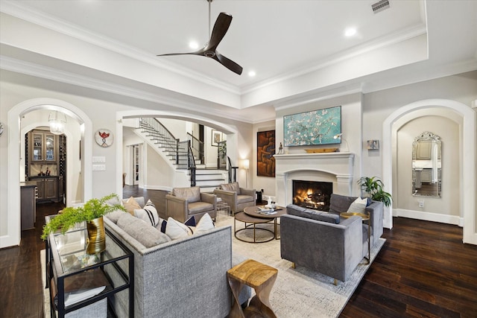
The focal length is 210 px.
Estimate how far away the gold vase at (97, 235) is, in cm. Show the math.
Edges: (96, 218), (96, 253)
Actual size ≈ 30.8 cm
Apparent size = 253 - 218 = 35 px
Depth = focal length × actual size / apparent size = 210 × 30.8 / 35 = 184.8 cm
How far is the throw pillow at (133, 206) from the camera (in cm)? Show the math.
Edges: (123, 200), (134, 214)
Actual size ≈ 26.9 cm
Apparent size = √((134 - 123)² + (214 - 200)²) = 18 px
Depth = focal length × actual size / apparent size = 210 × 26.9 / 18 = 313.8 cm
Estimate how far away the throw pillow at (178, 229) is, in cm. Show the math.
Edges: (166, 222), (192, 235)
Actual size ≈ 25.3 cm
Apparent size = √((192 - 166)² + (235 - 222)²) = 29 px
Depth = focal length × actual size / apparent size = 210 × 25.3 / 29 = 183.2 cm
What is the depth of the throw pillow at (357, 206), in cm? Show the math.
Edges: (346, 211), (367, 198)
Actual size ≈ 39.4 cm
Apparent size = √((367 - 346)² + (211 - 198)²) = 25 px
Depth = focal length × actual size / apparent size = 210 × 39.4 / 25 = 331.0 cm
